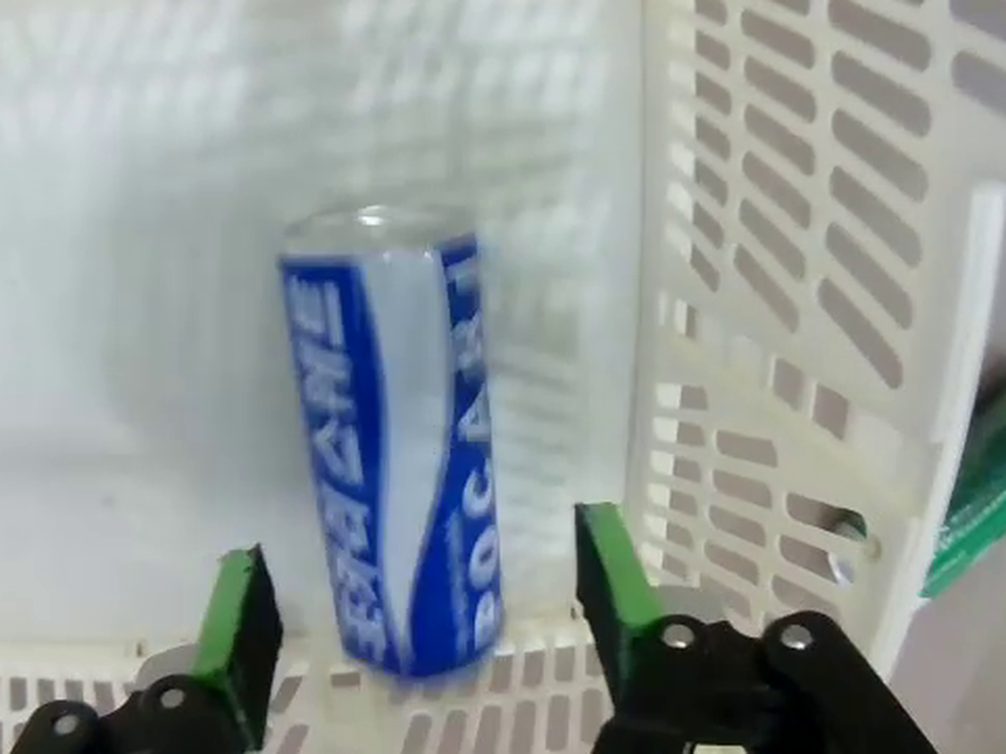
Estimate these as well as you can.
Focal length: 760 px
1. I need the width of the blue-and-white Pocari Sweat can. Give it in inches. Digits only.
1.9
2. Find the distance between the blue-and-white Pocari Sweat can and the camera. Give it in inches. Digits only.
7.4
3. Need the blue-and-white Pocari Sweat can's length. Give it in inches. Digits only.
5.5
